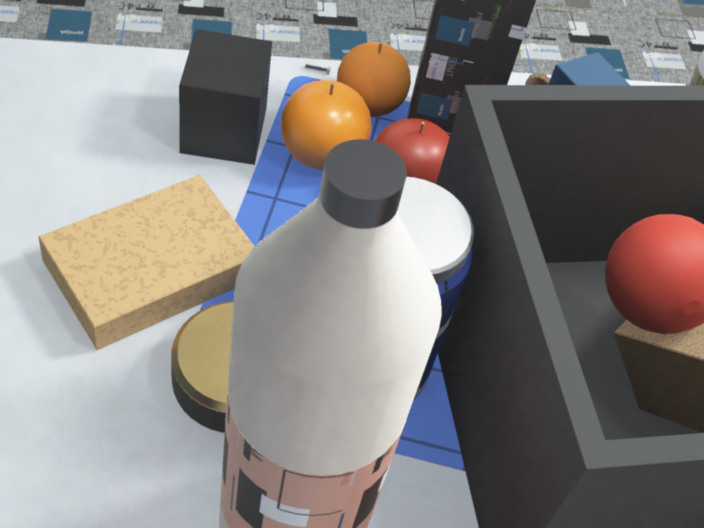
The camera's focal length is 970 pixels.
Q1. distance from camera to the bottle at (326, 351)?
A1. Approximately 37.8 cm.

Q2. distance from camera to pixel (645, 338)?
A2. Approximately 62.2 cm.

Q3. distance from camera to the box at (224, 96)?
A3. Approximately 71.7 cm.

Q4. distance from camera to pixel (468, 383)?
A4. Approximately 61.7 cm.

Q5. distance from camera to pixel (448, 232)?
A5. Approximately 55.1 cm.

